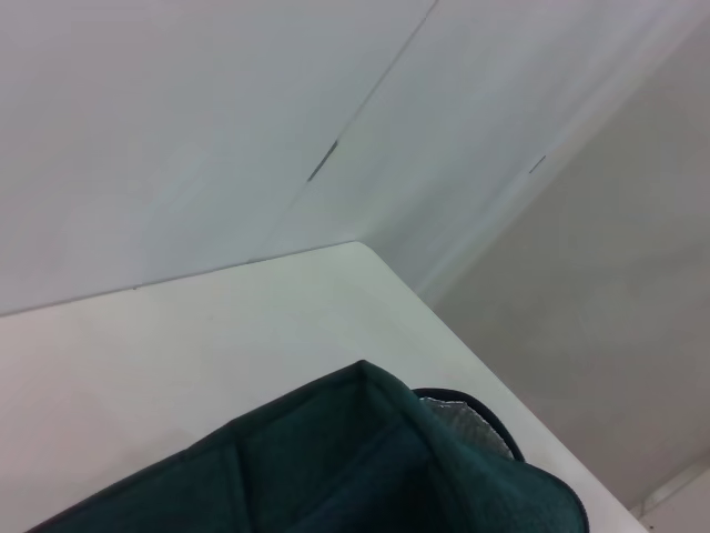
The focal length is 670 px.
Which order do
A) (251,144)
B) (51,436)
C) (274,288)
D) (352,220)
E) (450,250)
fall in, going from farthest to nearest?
(450,250)
(352,220)
(274,288)
(251,144)
(51,436)

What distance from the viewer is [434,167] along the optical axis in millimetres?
813

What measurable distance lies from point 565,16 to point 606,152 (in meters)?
0.859

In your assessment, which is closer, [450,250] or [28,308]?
[28,308]

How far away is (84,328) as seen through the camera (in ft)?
1.516

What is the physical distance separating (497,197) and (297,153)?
0.763 m

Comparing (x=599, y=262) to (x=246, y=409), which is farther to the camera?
(x=599, y=262)

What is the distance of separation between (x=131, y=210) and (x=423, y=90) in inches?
11.55

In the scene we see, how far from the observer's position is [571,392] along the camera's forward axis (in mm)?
1636

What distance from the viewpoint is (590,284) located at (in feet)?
5.146

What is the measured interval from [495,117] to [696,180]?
2.725ft

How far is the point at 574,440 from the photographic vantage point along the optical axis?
5.433 ft

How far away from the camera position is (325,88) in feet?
1.580

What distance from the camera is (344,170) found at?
0.623m

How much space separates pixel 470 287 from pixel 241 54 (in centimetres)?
136.6

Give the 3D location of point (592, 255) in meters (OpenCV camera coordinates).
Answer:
(0.559, -0.032, 1.554)

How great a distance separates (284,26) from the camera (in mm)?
392

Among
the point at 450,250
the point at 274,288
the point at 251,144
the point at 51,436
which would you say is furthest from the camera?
the point at 450,250

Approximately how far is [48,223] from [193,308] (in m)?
0.179

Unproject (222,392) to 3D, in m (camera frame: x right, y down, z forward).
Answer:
(-0.093, 0.091, 0.499)

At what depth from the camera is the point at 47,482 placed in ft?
1.203

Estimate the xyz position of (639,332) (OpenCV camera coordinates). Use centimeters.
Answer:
(66.1, 14.2, 154.7)

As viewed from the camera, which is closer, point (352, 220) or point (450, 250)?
point (352, 220)
